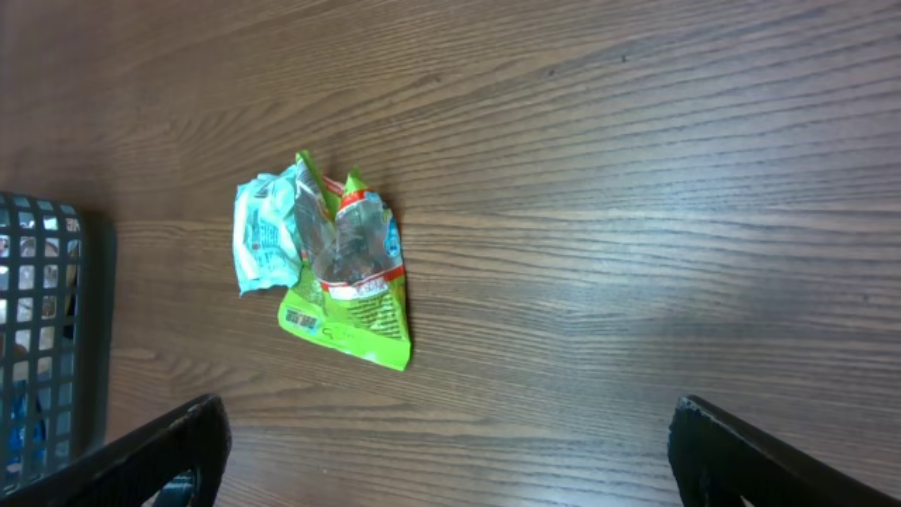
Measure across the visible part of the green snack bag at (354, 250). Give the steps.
True size ≈ 15.4 cm
Endpoints: (342, 350), (363, 182)
Size in pixels = √((363 − 342)² + (350 − 182)²) = 169 px
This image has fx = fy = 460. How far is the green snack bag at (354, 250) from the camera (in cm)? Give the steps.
Depth = focal length × true size / size in pixels = 460 × 15.4 / 169 = 41.9 cm
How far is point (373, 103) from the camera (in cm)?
42.2
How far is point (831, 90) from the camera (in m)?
0.27
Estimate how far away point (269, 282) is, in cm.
43.8
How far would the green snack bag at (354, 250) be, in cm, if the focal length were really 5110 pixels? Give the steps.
Depth = focal length × true size / size in pixels = 5110 × 15.4 / 169 = 465.6 cm
